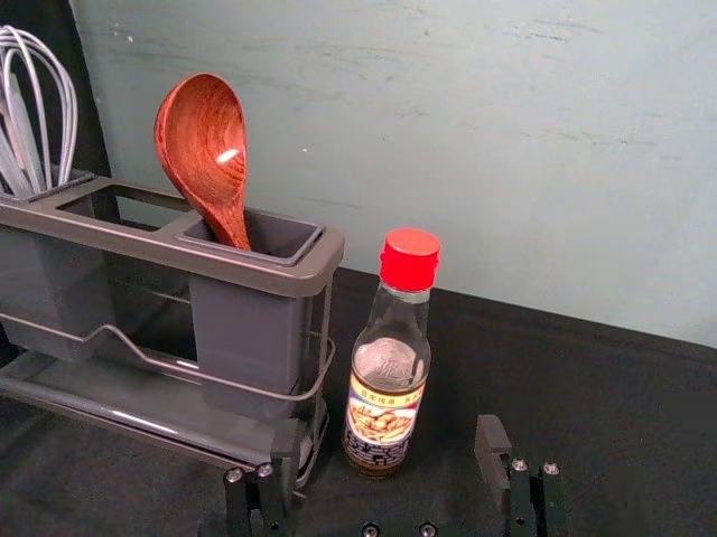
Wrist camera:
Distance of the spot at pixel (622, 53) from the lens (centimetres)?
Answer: 61 centimetres
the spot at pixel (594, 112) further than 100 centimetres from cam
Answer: No
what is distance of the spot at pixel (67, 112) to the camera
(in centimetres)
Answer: 24 centimetres
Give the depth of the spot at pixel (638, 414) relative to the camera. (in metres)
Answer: 0.37 metres
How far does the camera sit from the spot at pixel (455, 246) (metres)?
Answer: 0.81 metres
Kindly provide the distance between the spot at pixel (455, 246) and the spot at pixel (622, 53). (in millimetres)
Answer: 380 millimetres
